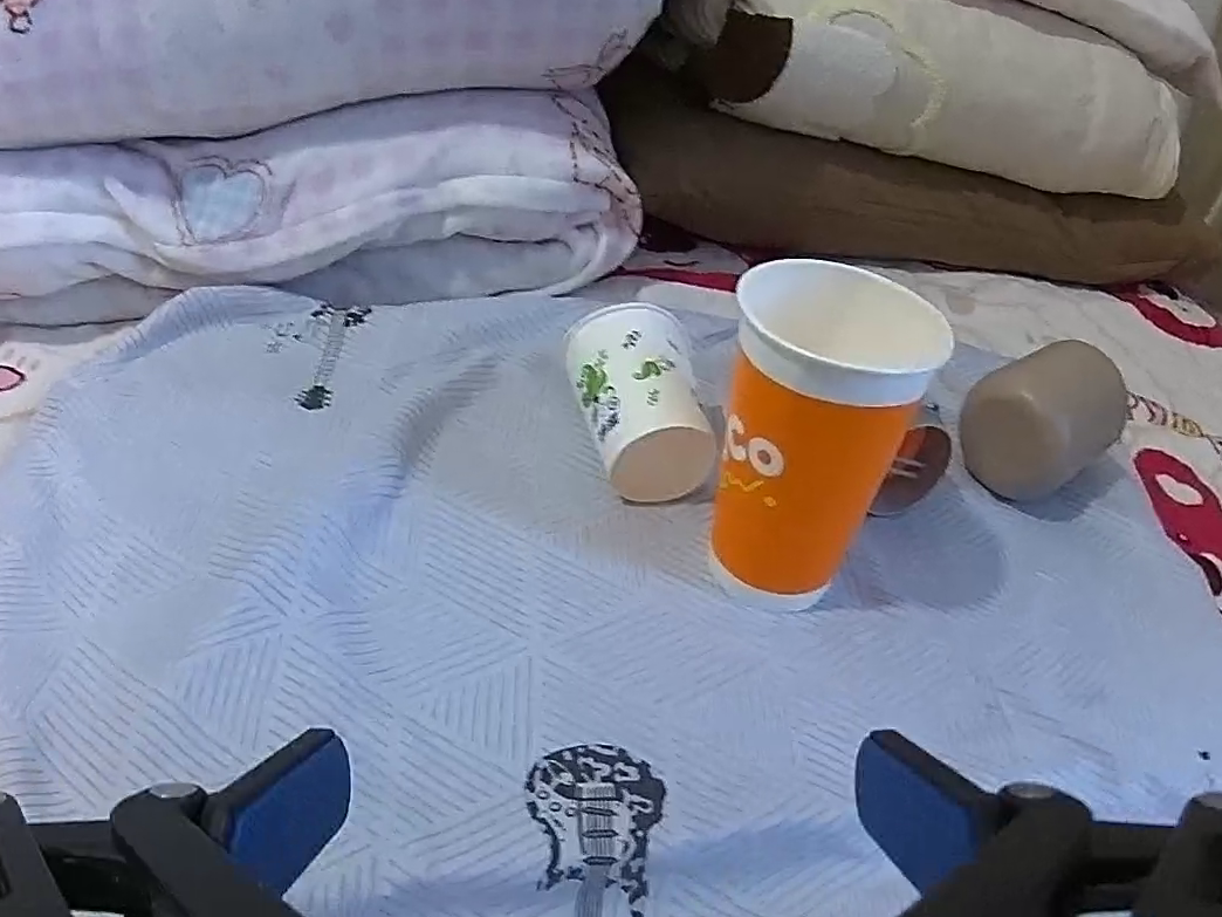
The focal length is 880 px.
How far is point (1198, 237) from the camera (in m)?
0.722
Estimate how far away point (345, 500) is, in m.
0.390
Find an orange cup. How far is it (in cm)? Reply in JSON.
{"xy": [878, 334], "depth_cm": 34.1}
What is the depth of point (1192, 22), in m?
0.594
